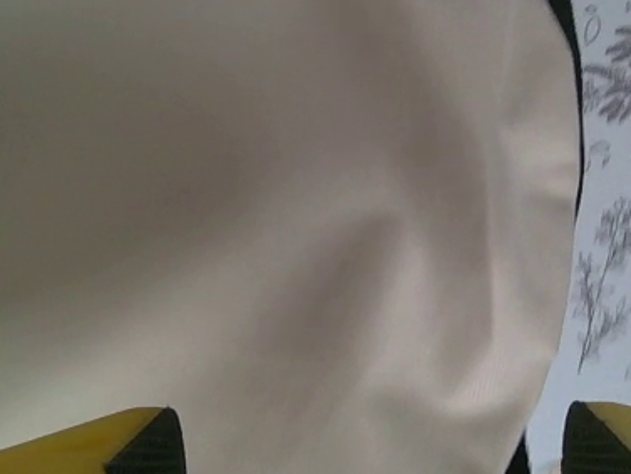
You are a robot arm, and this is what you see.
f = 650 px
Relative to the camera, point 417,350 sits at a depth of 13 cm.
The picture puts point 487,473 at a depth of 13 cm.
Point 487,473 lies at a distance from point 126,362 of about 8 cm.
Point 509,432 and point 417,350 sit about 3 cm from each other.
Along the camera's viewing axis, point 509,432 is 14 cm out.
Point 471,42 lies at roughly 13 cm from the camera.
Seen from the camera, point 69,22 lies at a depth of 13 cm.
